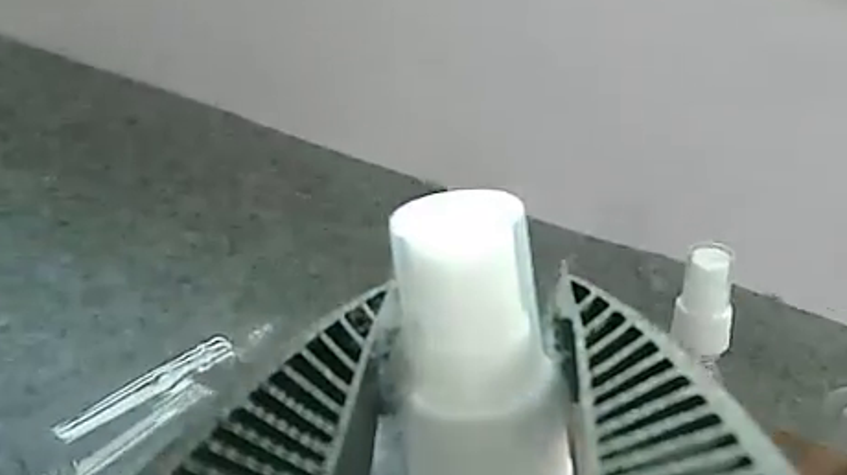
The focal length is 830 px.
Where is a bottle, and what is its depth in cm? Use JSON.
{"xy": [702, 313], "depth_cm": 31.7}
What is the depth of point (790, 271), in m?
0.536
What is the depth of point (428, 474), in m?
0.120
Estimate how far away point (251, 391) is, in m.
0.104
